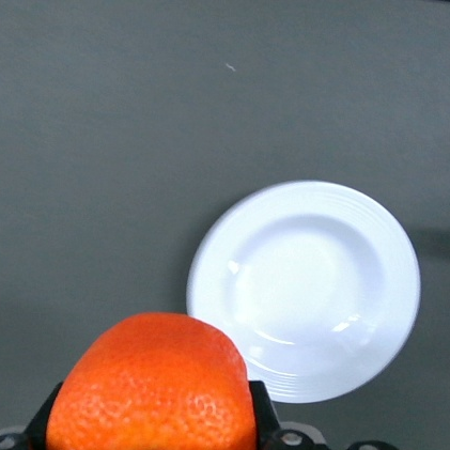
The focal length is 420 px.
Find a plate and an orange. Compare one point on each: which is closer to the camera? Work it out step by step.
Plate: at (305, 273), depth ≈ 42.1 cm
Orange: at (153, 427), depth ≈ 11.4 cm
Comparison: 11.4 < 42.1
Closer to the camera: orange
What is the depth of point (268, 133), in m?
0.399
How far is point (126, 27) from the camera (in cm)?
37.7
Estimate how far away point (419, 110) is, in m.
0.398
